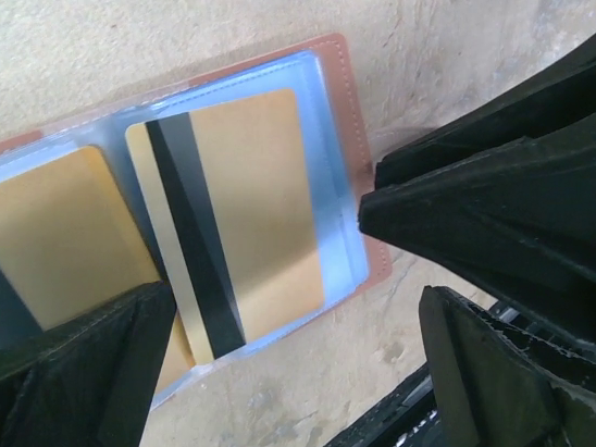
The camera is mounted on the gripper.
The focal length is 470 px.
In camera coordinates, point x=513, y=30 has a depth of 21.7 cm.
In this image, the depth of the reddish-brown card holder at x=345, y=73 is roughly 17.6 cm.
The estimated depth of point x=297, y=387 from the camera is 21.1 cm.
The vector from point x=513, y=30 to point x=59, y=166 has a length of 20.5 cm.
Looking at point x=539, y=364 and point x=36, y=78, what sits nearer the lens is point x=539, y=364.
